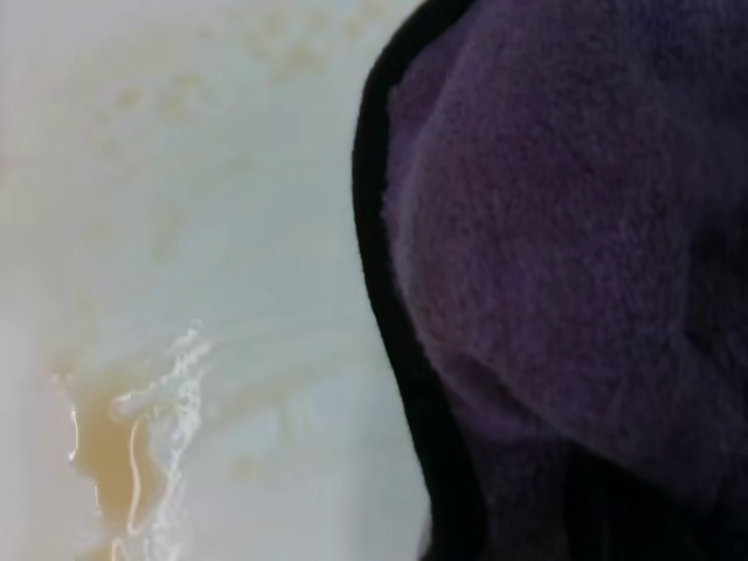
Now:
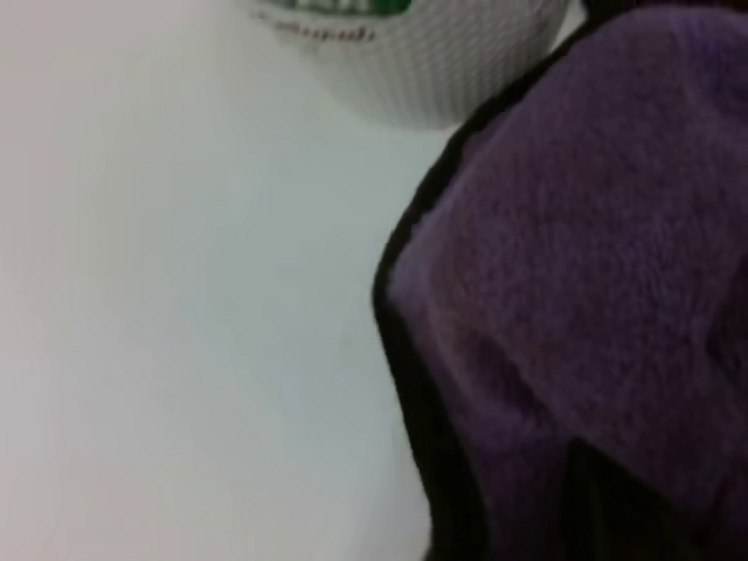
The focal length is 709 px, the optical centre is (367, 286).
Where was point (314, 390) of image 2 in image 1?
out of view
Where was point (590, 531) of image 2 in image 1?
on the gripper
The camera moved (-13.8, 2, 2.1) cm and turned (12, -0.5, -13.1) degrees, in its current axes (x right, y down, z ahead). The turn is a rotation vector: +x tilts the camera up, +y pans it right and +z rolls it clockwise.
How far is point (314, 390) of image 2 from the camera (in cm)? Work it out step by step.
Match in image 1: out of view, so can't triangulate
Depth by eye ≈ 15.0 cm
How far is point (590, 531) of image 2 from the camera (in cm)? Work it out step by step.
Match in image 1: it moves with the camera, so can't triangulate
Depth by eye ≈ 9.0 cm
